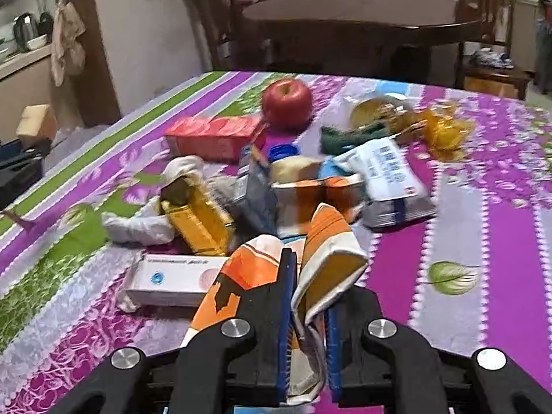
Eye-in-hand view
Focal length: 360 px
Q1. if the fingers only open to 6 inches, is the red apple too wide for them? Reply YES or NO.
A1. NO

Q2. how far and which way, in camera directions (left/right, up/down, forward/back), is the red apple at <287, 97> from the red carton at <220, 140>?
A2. right: 3.2 inches, up: 2.5 inches, forward: 2.0 inches

